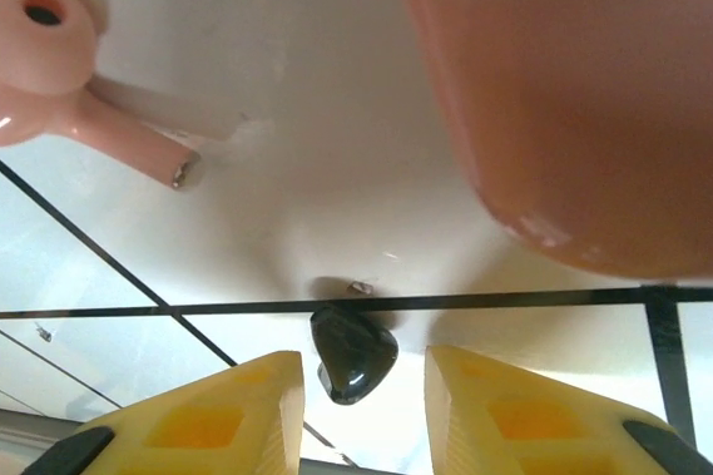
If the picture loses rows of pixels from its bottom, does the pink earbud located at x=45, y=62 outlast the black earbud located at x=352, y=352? yes
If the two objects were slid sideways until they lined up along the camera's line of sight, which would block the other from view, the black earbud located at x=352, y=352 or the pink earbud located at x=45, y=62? the pink earbud
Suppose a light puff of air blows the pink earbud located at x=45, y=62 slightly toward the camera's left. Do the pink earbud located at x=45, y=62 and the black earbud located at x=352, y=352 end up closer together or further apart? further apart
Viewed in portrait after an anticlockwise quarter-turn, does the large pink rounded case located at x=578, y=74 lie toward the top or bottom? top
